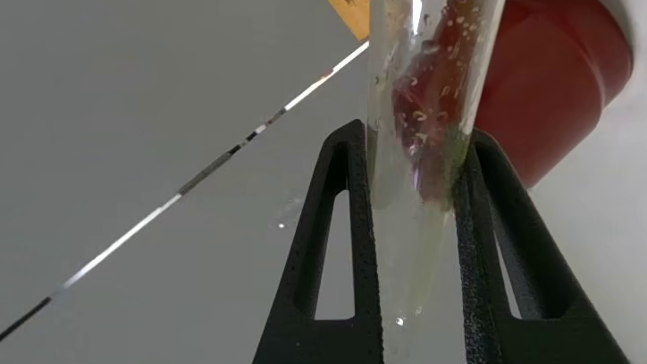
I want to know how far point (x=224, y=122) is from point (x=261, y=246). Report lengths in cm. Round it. 9 cm
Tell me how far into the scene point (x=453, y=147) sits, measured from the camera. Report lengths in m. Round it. 0.12 m
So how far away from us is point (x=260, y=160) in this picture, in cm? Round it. 42 cm
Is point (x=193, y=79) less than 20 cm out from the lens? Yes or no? No
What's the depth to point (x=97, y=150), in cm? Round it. 40 cm
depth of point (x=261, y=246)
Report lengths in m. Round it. 0.43 m
